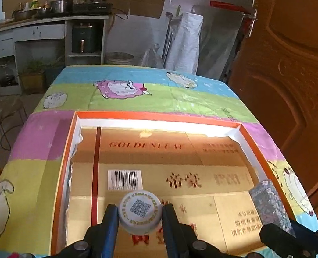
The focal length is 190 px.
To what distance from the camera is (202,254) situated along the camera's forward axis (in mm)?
64

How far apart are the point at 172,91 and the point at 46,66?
1.633 m

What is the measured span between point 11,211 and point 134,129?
221mm

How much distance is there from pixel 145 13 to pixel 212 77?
1020 mm

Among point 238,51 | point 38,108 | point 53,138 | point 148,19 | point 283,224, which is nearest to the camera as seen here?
point 283,224

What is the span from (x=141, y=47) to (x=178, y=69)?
720mm

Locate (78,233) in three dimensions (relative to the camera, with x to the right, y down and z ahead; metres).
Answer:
(-0.081, 0.105, 0.155)

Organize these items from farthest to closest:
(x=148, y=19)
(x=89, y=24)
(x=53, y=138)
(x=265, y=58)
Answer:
(x=148, y=19)
(x=89, y=24)
(x=265, y=58)
(x=53, y=138)

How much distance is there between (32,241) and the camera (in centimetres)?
13.4

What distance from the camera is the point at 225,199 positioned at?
0.752 feet

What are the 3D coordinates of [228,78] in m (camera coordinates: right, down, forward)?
(0.457, -0.343, 1.151)

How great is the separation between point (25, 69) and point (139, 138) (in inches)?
72.83

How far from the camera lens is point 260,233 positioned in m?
0.124

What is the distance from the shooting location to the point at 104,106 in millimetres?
355

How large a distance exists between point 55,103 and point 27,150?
14.0 centimetres

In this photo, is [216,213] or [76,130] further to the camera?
[76,130]

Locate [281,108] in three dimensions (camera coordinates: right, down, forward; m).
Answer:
(0.519, -0.112, 0.674)

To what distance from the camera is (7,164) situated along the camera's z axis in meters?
0.197

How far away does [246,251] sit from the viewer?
0.176 m

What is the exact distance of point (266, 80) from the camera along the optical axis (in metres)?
0.784

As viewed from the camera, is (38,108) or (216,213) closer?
(216,213)

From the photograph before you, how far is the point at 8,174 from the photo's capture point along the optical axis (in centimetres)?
18.4

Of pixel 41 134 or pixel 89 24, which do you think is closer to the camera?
pixel 41 134
